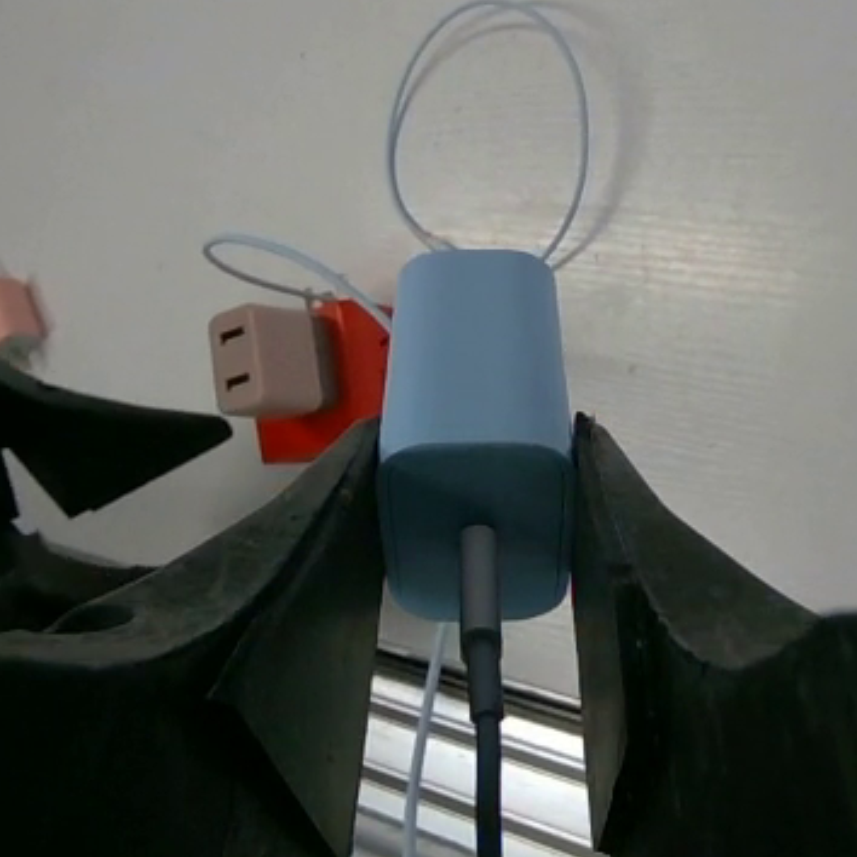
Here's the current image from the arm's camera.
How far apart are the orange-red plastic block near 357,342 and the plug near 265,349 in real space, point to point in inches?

1.7

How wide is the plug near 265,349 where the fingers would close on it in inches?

1.7

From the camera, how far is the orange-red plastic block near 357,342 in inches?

15.3

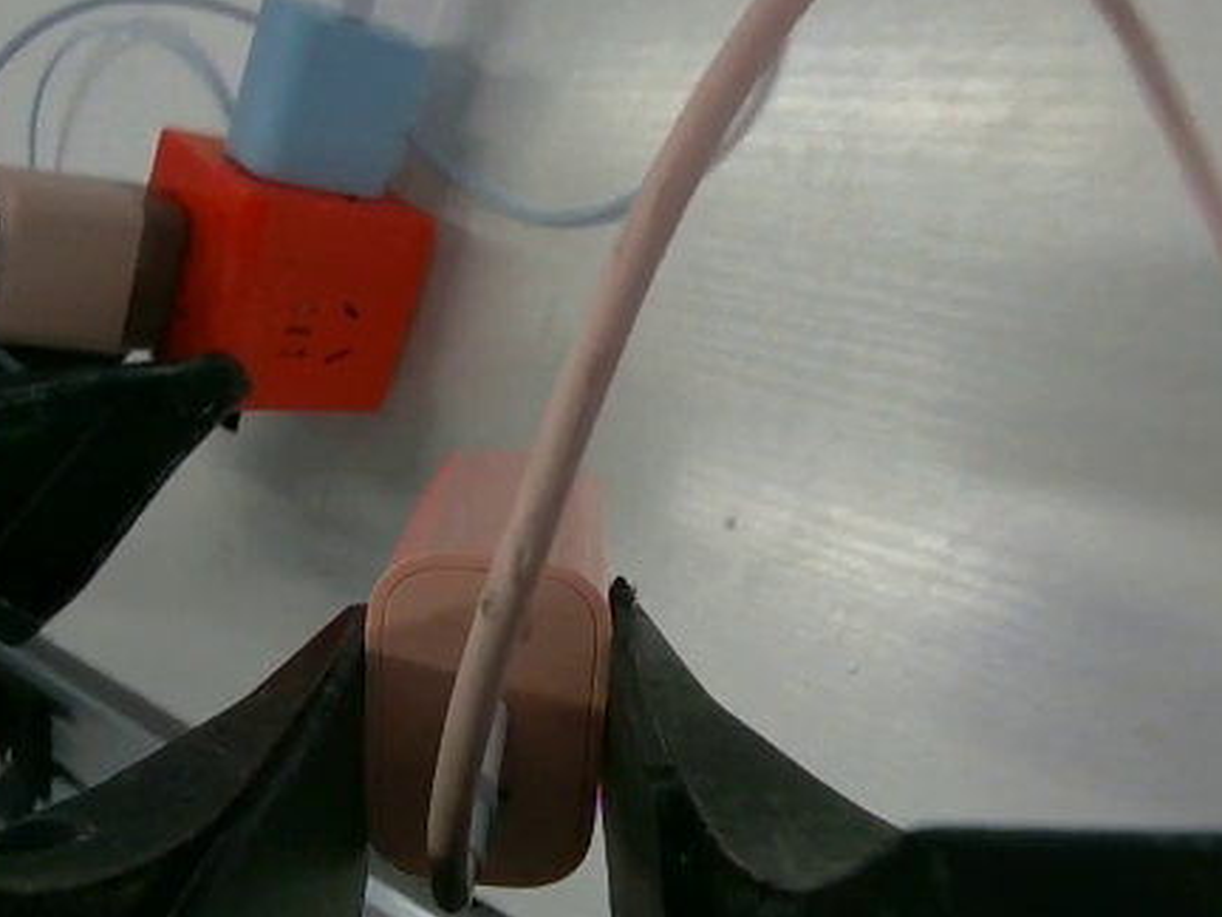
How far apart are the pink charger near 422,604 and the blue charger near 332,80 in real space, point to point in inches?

7.9

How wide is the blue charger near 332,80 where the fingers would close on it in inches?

1.7

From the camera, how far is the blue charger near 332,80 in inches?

11.1

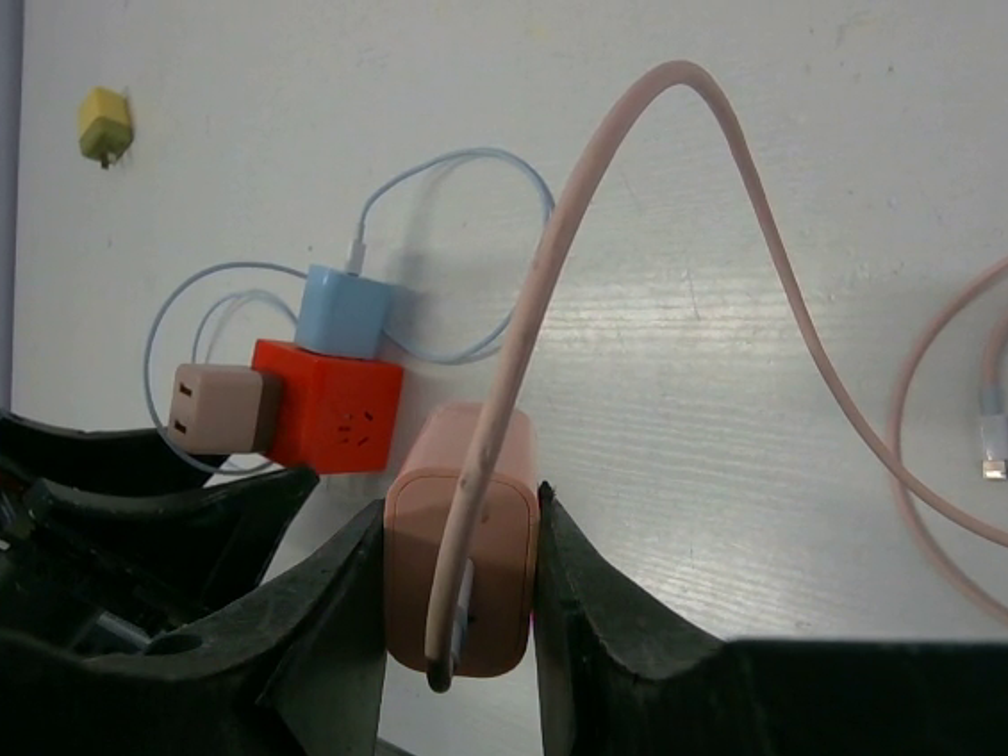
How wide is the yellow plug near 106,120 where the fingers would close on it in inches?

1.7

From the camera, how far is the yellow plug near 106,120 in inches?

21.9

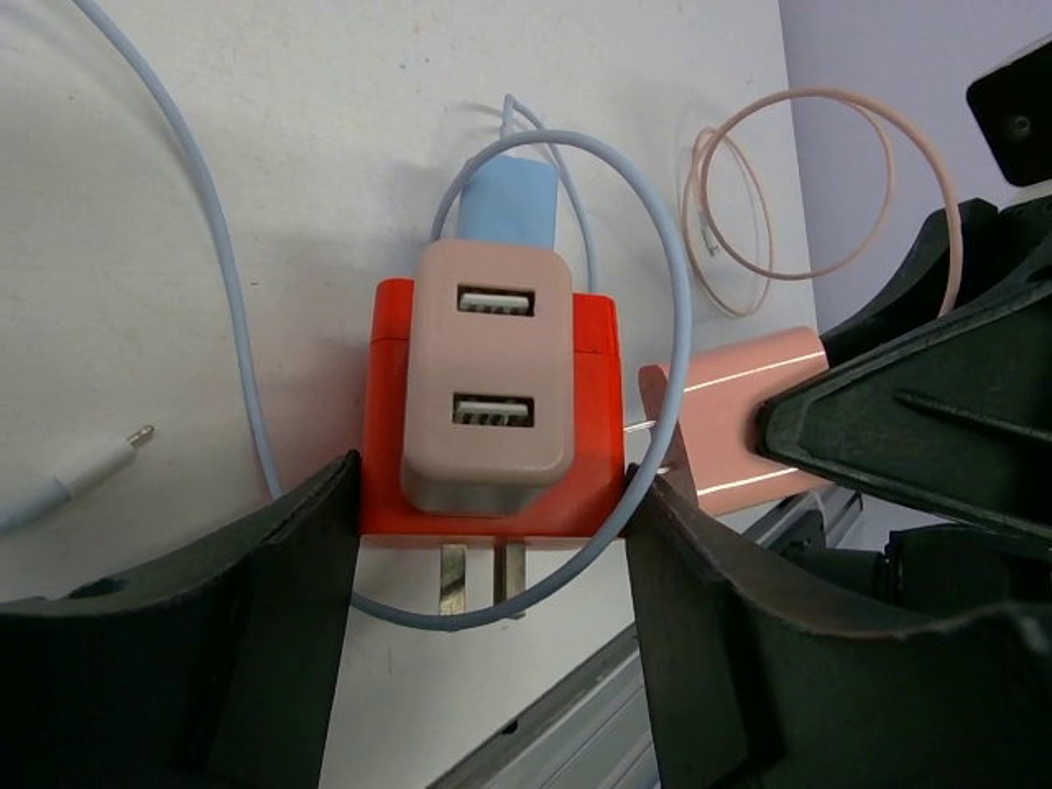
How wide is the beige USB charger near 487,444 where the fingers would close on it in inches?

1.1

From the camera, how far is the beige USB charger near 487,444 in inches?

4.0

